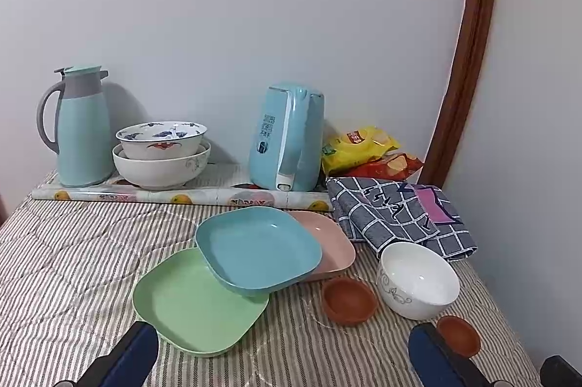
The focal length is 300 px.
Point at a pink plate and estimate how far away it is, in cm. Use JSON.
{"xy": [331, 241], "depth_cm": 46.5}
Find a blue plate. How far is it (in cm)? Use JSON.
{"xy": [258, 249], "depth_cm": 39.2}
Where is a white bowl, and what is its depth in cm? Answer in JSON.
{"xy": [419, 279], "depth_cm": 41.1}
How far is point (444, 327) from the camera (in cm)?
34.5
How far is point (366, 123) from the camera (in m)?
0.683
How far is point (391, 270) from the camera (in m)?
0.410
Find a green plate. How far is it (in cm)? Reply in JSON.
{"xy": [199, 302], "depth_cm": 34.6}
